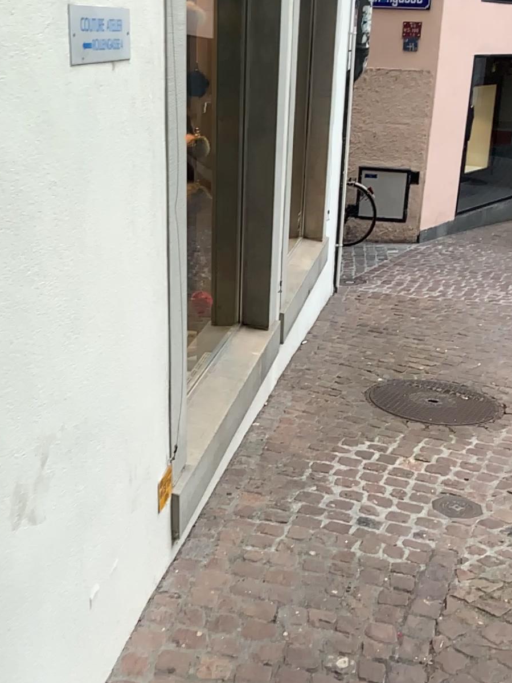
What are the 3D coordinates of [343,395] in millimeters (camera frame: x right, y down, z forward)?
(459, 283, 4761)

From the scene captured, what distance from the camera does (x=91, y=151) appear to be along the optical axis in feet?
6.41

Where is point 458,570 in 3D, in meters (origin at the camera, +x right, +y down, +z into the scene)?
(0.69, 0.78, 3.04)

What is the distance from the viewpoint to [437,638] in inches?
104

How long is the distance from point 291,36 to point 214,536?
7.52 ft

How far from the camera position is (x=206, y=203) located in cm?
447

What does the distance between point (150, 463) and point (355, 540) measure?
910 mm

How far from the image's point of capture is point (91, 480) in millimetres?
2105

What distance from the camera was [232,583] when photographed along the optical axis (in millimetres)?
2879

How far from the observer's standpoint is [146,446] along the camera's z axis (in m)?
2.67

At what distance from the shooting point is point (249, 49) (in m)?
4.20

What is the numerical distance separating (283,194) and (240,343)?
2.48 feet

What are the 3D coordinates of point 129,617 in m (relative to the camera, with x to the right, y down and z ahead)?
(-0.36, 0.79, 2.56)

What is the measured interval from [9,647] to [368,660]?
1209mm

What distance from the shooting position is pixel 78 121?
6.15ft

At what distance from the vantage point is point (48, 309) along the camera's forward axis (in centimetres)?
179
